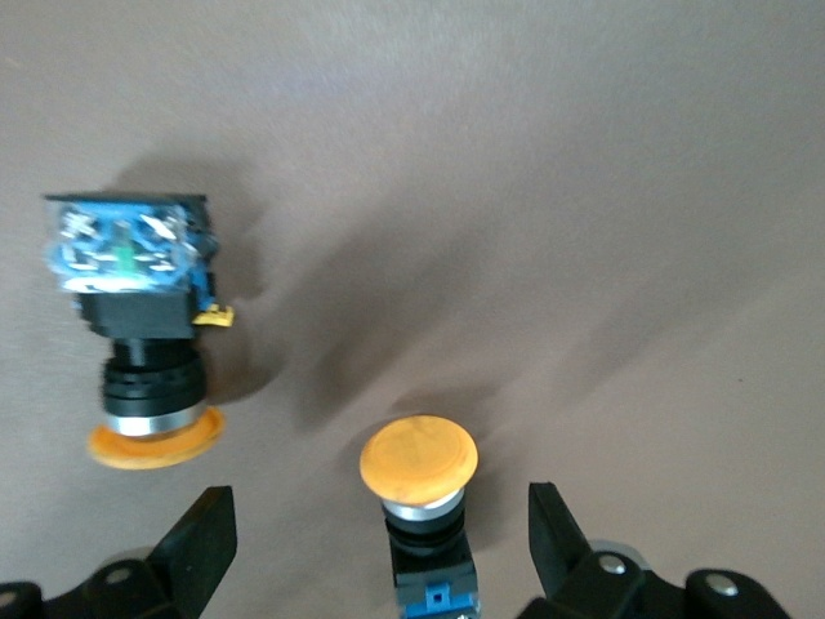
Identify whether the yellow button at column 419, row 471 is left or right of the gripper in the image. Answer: Right
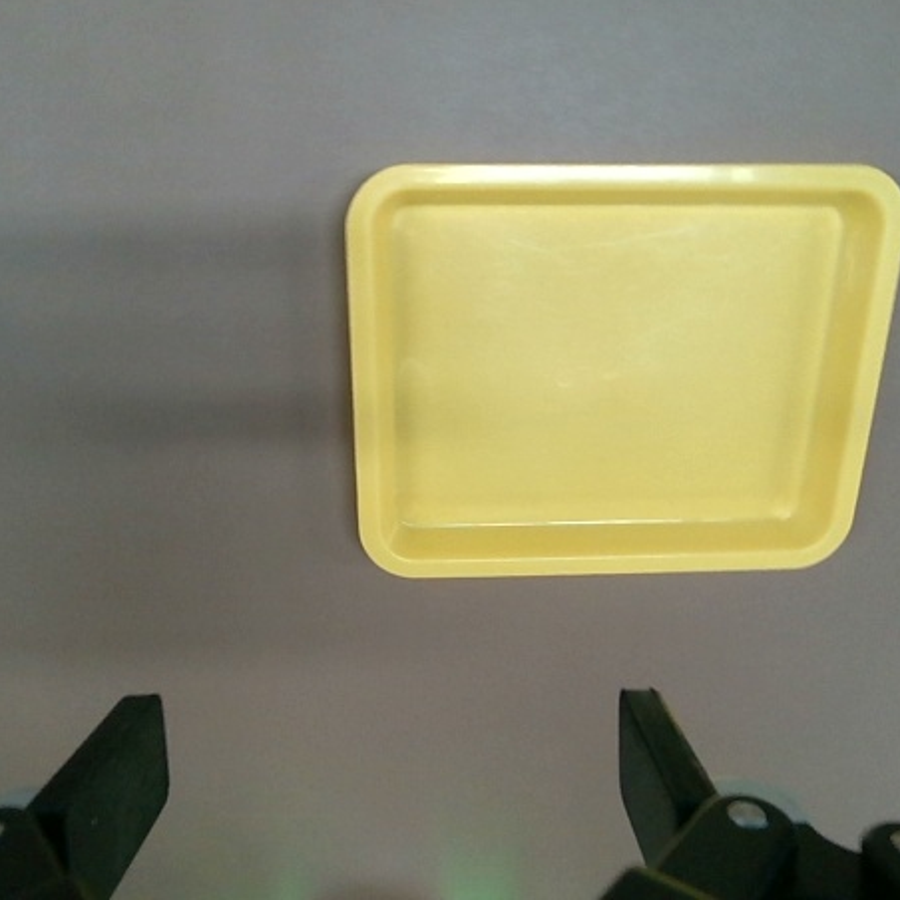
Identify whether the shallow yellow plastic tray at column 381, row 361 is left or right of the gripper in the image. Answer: Left
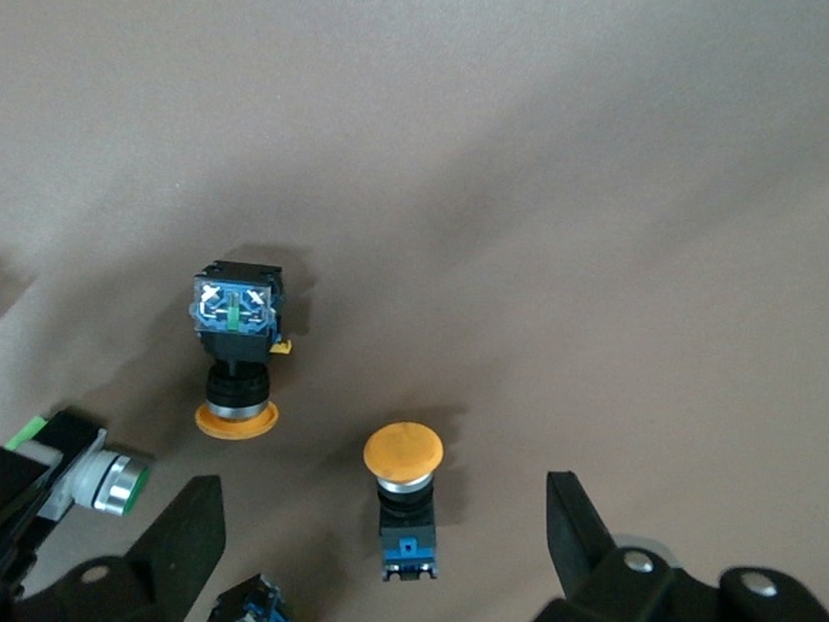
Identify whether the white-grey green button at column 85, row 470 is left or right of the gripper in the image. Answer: Left
